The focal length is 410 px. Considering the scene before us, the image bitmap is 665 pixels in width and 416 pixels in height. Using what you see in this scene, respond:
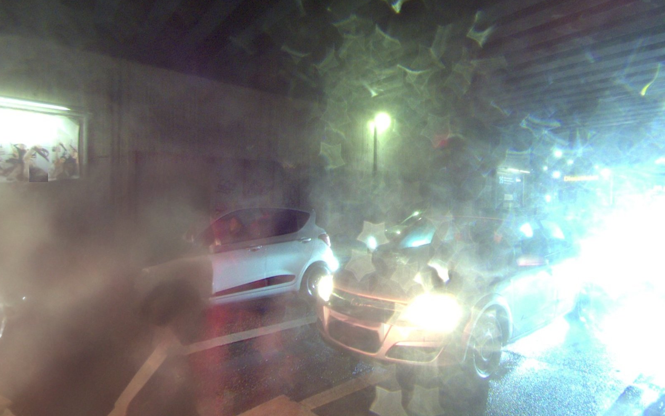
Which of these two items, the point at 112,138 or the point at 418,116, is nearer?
the point at 112,138

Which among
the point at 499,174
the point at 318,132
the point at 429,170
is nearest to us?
the point at 318,132

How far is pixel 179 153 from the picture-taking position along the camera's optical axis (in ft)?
36.8

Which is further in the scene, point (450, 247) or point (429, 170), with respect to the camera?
point (429, 170)

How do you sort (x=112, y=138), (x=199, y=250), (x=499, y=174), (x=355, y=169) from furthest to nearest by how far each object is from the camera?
(x=499, y=174) → (x=355, y=169) → (x=112, y=138) → (x=199, y=250)

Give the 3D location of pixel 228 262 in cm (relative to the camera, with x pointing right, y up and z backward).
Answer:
(-135, -68, -536)

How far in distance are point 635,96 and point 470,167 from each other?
7911 mm

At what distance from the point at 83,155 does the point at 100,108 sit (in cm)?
119

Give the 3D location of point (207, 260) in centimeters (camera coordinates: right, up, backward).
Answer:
(-156, -63, -518)

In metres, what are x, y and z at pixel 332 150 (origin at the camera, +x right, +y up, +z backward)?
(0.00, 2.01, -15.07)

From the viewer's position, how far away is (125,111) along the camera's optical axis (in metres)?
10.3

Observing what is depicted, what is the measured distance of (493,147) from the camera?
76.8 ft

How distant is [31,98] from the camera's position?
8.38m

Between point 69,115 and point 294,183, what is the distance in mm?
6671

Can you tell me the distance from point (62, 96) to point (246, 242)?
6874mm

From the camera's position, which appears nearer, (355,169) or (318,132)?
(318,132)

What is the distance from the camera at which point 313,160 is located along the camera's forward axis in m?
14.4

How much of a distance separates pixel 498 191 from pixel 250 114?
16325 millimetres

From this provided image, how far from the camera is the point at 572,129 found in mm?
22018

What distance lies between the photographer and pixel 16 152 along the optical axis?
8682 mm

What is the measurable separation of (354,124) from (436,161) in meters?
5.75

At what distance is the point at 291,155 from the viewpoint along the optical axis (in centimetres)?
1381

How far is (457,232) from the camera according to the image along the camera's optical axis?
17.8 ft
